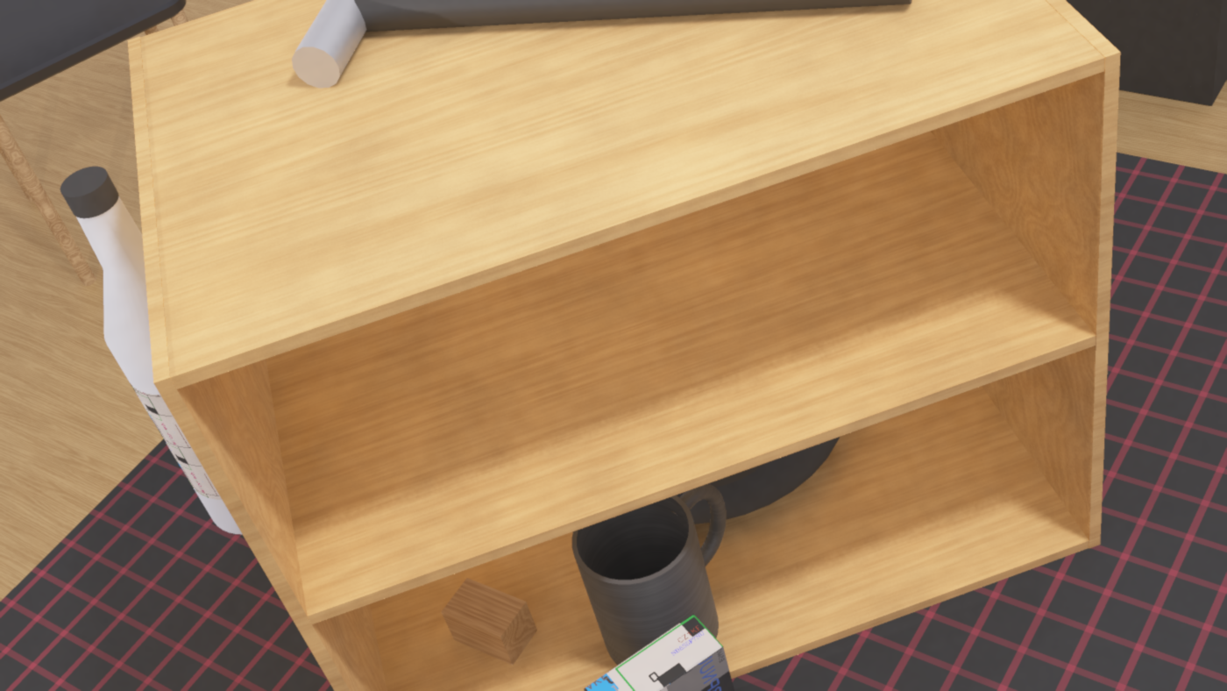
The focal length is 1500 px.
camera-to-mug at (x=645, y=555) distance	961 mm.
pixel (x=11, y=507) depth beyond the block at (x=489, y=621)	1615 mm.
dist the mug at (x=645, y=555) to the block at (x=489, y=621)	107 mm.
